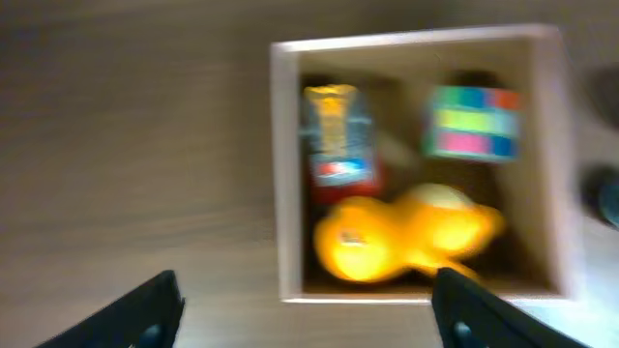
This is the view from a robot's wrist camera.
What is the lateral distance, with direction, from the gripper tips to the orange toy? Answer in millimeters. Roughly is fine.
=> 50 millimetres to the right
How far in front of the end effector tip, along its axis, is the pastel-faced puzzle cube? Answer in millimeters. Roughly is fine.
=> 170 millimetres
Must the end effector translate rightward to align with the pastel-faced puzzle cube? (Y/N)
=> Y
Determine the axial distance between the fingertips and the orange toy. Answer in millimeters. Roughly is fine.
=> 106 millimetres
